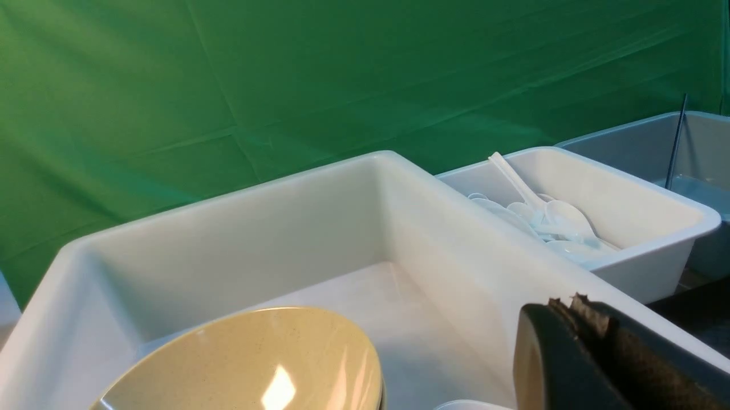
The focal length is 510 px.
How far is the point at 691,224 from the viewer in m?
0.508

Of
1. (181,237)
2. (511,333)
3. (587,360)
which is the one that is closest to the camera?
(587,360)

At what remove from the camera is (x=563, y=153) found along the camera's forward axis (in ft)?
2.332

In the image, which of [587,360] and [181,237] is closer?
[587,360]

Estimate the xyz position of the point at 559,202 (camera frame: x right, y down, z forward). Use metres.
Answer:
(0.257, -0.012, 0.693)

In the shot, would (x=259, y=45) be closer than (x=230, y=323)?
No

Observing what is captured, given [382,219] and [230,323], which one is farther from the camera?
[382,219]

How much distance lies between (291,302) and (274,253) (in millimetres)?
66

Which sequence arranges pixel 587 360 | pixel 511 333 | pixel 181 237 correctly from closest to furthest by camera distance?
pixel 587 360, pixel 511 333, pixel 181 237

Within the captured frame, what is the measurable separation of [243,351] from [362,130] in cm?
34.2

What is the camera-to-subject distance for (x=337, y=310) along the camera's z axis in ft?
2.007

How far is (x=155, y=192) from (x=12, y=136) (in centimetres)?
16.0

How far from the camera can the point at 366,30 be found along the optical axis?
63.3 centimetres

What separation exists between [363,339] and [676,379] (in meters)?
0.316

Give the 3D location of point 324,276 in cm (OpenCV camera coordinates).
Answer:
(-5.8, 8.6, 67.5)

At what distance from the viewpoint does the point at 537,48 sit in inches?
27.64

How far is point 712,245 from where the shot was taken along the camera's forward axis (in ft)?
1.777

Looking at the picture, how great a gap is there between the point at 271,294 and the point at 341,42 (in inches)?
12.91

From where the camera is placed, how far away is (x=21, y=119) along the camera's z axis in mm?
570

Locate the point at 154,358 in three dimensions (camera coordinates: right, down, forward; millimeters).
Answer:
(-172, 118, 416)

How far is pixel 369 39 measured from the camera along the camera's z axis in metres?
0.638

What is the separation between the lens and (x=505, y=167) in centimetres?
72.3

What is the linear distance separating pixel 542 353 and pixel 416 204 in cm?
45.7
